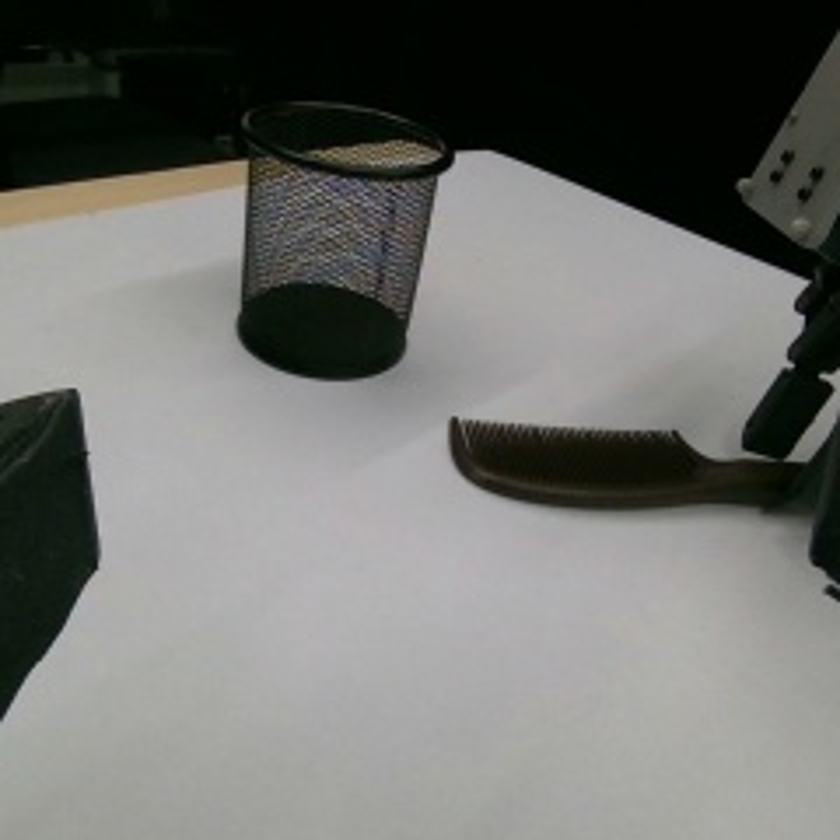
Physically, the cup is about 12.7 cm in length.
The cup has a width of 7.6 cm.
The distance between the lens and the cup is 28.8 cm.
